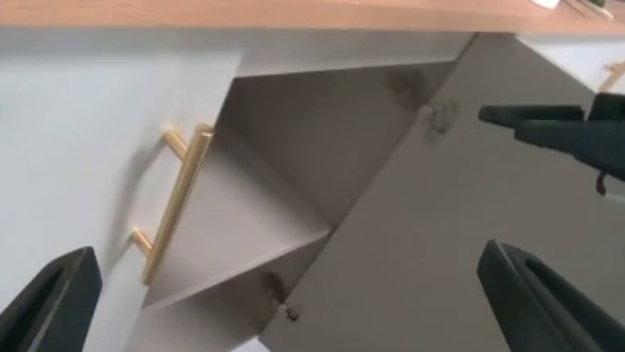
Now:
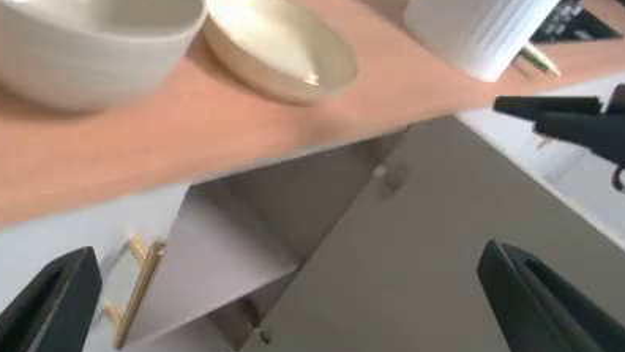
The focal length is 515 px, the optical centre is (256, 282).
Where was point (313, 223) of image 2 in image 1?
[346, 180]
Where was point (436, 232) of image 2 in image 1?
[490, 177]
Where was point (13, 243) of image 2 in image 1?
[27, 87]
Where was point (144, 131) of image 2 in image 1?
out of view
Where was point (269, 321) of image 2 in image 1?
[296, 296]
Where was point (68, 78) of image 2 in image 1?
out of view
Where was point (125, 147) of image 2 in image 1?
out of view
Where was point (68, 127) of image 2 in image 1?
out of view
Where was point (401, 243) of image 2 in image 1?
[449, 193]
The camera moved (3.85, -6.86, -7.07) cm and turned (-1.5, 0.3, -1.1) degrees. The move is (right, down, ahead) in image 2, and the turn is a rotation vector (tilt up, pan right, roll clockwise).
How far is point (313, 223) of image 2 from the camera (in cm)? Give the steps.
Match in image 1: (346, 180)
Lens distortion: small
Without the rotation = (346, 180) rotated by (1.5, -0.3, 1.1) degrees = (346, 168)
Parallax in y = 168 - 223 = -55 px
Pixels from centre = 168 - 282 = -114 px
Depth = (focal length * move down - pixels from centre * move ahead) / parallax = (515 * (-6.86) - (-114) * (-7.07)) / (-55) = (-3532.9 - 805.98) / (-55) = -4338.88 / (-55) = 78.9 cm
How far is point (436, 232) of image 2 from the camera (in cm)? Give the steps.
Match in image 1: (490, 177)
Lens distortion: small
Without the rotation = (490, 177) rotated by (1.5, -0.3, 1.1) degrees = (490, 168)
Parallax in y = 168 - 232 = -64 px
Pixels from centre = 168 - 282 = -114 px
Depth = (focal length * move down - pixels from centre * move ahead) / parallax = (515 * (-6.86) - (-114) * (-7.07)) / (-64) = (-3532.9 - 805.98) / (-64) = -4338.88 / (-64) = 67.8 cm
